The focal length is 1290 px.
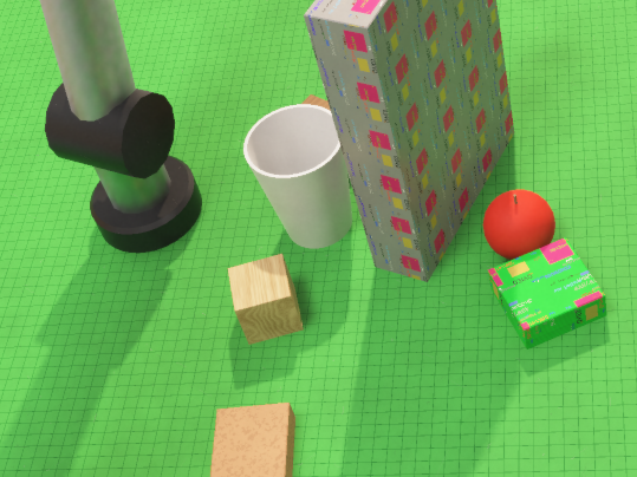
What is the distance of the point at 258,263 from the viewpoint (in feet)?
3.631

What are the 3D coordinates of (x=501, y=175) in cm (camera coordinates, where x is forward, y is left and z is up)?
(118.0, -16.8, 5.8)

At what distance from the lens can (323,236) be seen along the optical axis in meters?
1.155

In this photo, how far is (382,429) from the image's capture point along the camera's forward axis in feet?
3.380

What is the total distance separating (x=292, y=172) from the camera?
117.9 cm

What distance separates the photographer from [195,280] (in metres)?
1.175

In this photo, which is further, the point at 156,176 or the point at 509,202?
the point at 156,176

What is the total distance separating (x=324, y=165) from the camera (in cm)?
108.3

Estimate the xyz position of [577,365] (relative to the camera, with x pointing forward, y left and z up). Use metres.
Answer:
(1.030, -0.208, -0.102)

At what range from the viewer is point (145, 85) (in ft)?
4.488

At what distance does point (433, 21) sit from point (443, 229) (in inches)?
8.00

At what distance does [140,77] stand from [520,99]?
0.410 meters

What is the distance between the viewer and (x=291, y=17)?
4.567 ft

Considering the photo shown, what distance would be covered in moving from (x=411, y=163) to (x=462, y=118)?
93 mm

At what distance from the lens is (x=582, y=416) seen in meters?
0.999

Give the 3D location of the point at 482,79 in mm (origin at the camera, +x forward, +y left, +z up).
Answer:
(1109, -142, 137)

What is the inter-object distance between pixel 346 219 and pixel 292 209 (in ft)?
0.207

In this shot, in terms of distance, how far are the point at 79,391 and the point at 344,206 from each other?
28.0cm

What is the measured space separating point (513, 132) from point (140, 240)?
36.1 cm
